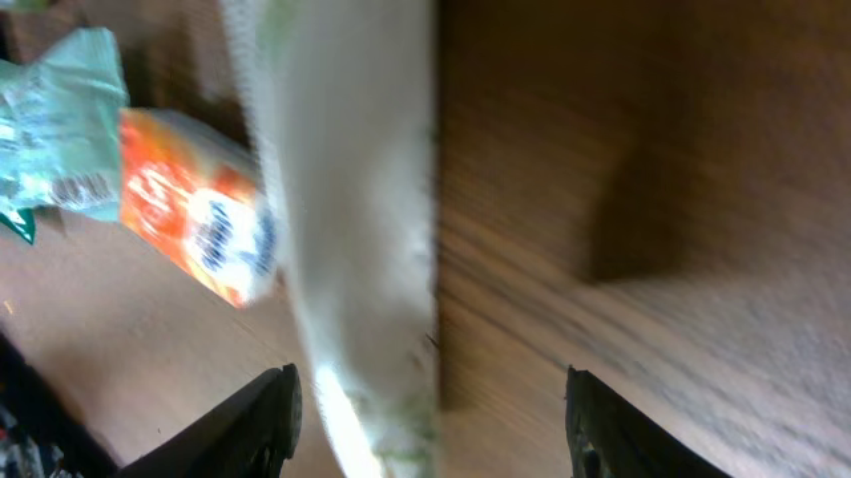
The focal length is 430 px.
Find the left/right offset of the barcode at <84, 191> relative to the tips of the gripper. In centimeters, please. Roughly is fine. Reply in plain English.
To line the gripper up with the barcode at <84, 191>, it needs to move 14 cm left.
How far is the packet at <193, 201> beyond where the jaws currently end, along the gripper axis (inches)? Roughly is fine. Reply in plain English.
The along-axis distance from the fingertips to the packet at <193, 201> works out to 3 in.
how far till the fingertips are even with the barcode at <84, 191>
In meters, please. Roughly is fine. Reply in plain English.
The forward distance from the fingertips along the gripper's pointing direction to the barcode at <84, 191> is 0.10 m.
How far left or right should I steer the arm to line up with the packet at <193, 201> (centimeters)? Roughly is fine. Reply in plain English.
Relative to the jaws, the side-to-side position of the packet at <193, 201> is 8 cm left.
